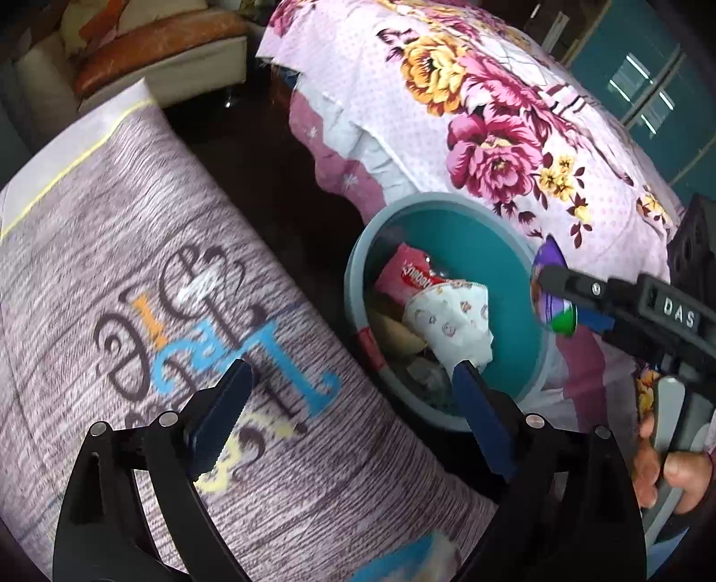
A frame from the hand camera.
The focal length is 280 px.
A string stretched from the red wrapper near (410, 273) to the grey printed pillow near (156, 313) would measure 27 cm.
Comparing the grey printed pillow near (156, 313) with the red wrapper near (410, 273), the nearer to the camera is the grey printed pillow.
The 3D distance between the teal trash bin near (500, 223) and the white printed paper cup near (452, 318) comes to 13 cm.
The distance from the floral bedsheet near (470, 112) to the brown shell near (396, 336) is 26 cm.
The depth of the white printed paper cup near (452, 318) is 31 cm.
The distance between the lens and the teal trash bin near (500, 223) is 28 cm.
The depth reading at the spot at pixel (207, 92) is 72 cm.
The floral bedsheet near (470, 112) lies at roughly 24 cm from the camera.
